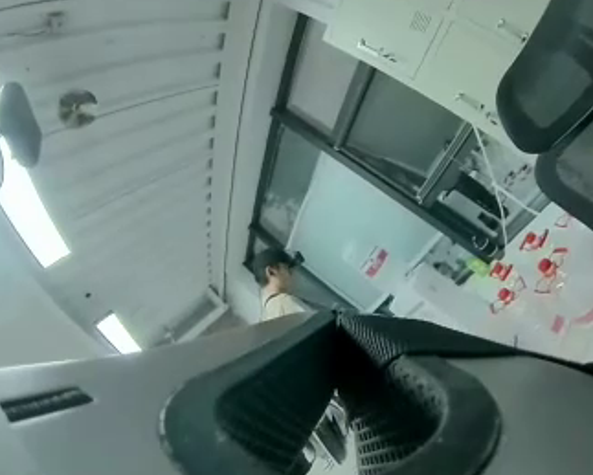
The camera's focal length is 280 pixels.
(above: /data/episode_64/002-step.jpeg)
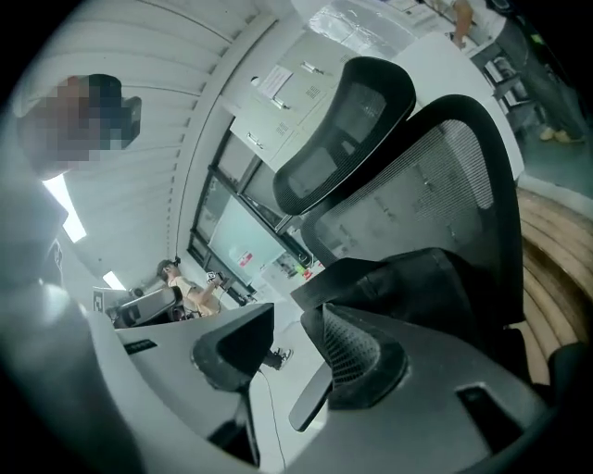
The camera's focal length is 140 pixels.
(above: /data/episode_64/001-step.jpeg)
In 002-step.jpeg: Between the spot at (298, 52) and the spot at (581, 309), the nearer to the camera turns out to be the spot at (581, 309).
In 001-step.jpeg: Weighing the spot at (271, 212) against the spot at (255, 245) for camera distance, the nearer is the spot at (271, 212).
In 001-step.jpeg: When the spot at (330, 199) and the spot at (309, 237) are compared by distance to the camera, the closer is the spot at (330, 199).
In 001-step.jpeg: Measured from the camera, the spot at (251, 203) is 196 cm away.
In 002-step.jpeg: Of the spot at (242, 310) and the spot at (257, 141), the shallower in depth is the spot at (257, 141).
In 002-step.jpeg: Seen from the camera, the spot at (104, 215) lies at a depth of 208 cm.
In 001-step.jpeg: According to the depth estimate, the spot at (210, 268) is 333 cm from the camera.
